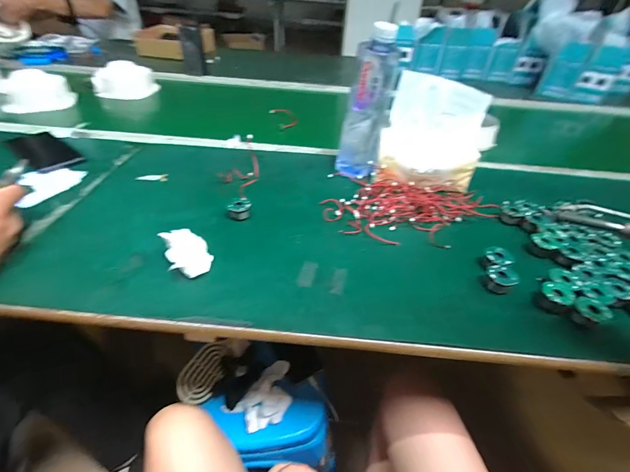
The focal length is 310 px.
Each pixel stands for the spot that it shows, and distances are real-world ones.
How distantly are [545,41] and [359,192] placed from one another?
3.611 ft

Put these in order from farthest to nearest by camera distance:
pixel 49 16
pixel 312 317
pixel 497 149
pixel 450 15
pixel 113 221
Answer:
1. pixel 497 149
2. pixel 49 16
3. pixel 450 15
4. pixel 113 221
5. pixel 312 317

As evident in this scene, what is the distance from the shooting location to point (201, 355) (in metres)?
0.599

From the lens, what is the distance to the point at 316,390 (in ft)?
1.902

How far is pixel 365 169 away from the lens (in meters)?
0.541

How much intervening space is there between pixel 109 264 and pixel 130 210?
112mm

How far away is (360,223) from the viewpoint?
0.461 metres

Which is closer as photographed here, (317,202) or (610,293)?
(610,293)

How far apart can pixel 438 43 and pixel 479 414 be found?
1.214 meters

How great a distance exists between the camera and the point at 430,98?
1.640 feet

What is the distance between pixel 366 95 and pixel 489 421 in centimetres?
99.5

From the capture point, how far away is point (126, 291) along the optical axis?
0.345 m

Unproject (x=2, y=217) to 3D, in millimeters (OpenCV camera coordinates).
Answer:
(-346, -21, 345)

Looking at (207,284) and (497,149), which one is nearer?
(207,284)

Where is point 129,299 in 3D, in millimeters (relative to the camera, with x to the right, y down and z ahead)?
(-200, 68, 337)

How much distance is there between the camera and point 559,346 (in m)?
0.377

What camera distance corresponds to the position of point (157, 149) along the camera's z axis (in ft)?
1.985

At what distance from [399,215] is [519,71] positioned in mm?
1072

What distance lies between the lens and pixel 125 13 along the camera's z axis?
1.493 metres

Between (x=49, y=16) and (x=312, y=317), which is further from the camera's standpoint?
(x=49, y=16)

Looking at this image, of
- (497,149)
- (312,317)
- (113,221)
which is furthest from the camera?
(497,149)

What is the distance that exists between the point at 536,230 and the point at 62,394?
97.2 centimetres

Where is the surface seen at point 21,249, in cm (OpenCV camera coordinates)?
(-35.5, 1.7, 37.9)
